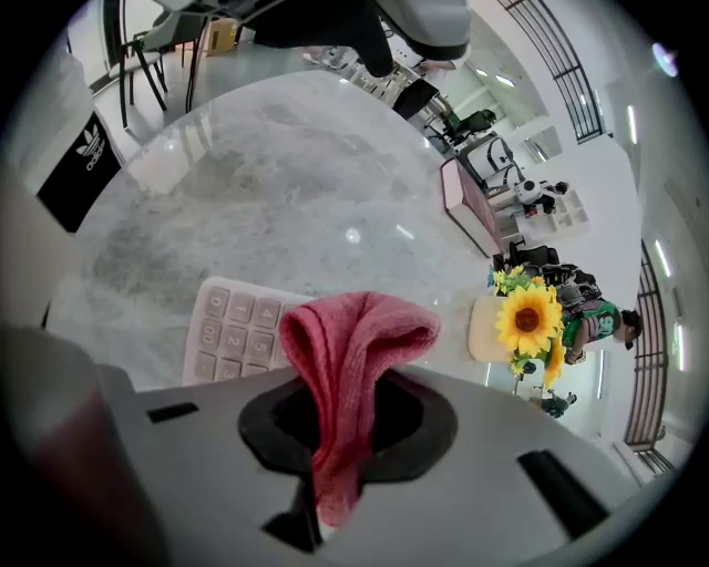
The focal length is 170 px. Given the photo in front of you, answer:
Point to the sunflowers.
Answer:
(527, 320)

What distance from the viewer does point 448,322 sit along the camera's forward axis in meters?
0.226

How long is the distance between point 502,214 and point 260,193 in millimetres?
3749

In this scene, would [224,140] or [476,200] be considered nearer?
[224,140]

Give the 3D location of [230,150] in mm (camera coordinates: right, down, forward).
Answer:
(-119, -122, 118)

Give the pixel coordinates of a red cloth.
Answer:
(352, 339)

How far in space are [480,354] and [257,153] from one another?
0.420 meters

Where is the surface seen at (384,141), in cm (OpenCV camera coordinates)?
(5.6, -23.3, 24.3)

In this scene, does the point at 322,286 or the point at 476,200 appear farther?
the point at 476,200

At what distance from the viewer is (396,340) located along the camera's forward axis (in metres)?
0.085

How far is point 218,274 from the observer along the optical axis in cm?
10.4

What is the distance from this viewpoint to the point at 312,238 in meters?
0.147

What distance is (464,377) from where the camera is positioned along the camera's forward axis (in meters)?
0.234

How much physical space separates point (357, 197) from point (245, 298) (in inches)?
6.05

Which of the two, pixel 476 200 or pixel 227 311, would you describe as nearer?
pixel 227 311

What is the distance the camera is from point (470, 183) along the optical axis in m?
0.302

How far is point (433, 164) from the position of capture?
322 millimetres

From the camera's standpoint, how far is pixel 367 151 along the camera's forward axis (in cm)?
21.2

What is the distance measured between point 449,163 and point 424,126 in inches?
147.64

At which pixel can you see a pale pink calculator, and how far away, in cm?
(229, 329), 8.9 cm
